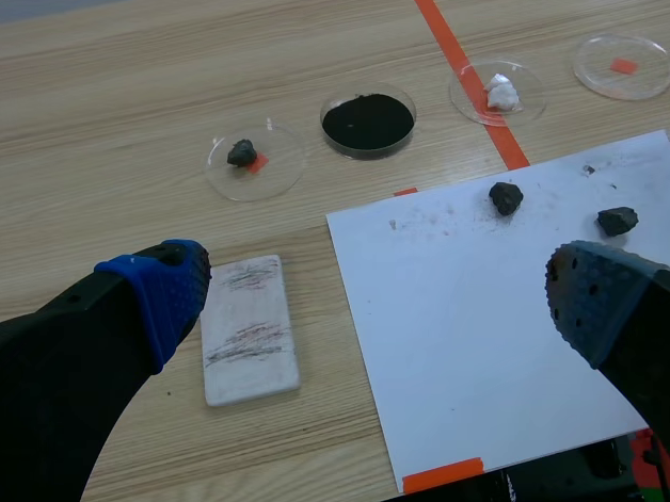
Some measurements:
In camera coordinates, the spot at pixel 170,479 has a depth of 261 mm.
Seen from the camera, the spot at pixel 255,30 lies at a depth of 486 mm.
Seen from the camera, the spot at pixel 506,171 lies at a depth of 360 mm.
